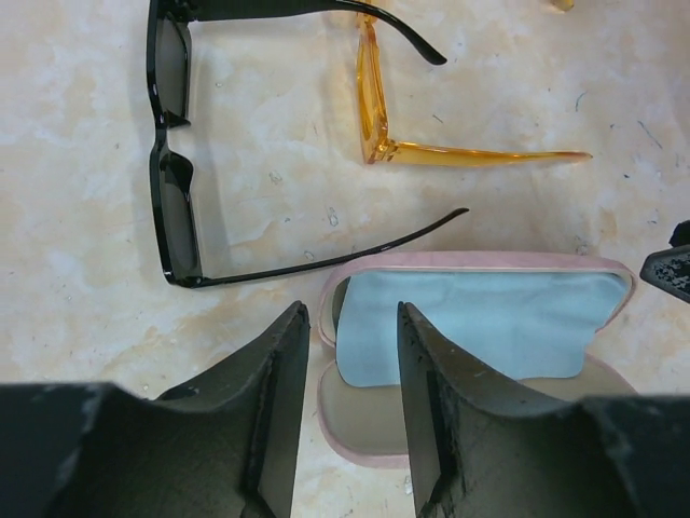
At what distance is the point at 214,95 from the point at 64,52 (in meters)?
0.08

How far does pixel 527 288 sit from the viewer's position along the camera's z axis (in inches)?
8.00

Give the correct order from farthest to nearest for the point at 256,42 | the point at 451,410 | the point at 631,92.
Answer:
the point at 631,92
the point at 256,42
the point at 451,410

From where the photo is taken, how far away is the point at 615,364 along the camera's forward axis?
24.8cm

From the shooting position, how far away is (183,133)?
0.23m

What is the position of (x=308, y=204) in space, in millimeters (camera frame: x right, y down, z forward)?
(-23, -30, 231)

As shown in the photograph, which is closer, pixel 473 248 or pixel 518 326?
pixel 518 326

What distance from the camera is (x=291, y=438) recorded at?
108mm

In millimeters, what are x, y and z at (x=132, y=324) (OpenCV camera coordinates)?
(-107, 32, 205)

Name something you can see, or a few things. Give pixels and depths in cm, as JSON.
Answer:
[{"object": "blue cloth", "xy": [474, 324], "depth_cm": 21.7}, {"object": "black sunglasses", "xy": [173, 163], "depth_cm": 19.6}, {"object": "orange sunglasses", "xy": [372, 108], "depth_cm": 21.2}]

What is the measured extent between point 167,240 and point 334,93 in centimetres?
13.3

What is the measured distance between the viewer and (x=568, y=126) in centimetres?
27.2

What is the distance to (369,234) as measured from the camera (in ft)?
0.77

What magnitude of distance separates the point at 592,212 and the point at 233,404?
26.7 centimetres

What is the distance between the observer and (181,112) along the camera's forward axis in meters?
0.22

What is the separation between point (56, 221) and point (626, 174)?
1.102ft

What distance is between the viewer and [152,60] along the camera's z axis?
18.4cm
